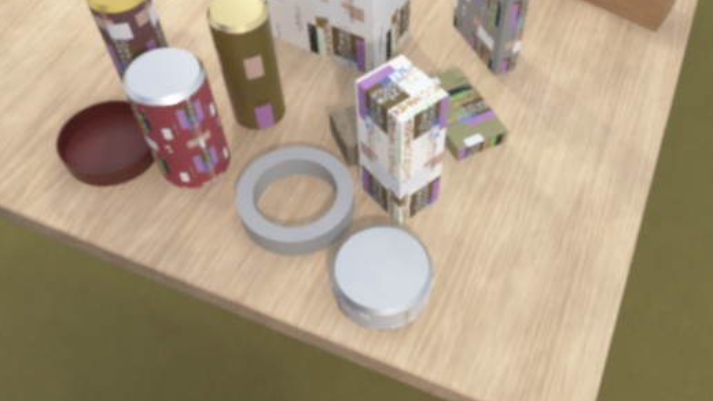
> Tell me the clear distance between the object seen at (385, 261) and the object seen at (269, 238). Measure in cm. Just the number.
2
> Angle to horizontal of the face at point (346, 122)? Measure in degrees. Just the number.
0
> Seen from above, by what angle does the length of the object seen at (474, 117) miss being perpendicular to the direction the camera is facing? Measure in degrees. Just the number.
65
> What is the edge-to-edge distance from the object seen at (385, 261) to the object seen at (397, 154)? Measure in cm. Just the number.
2
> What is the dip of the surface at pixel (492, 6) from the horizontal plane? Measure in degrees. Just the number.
90
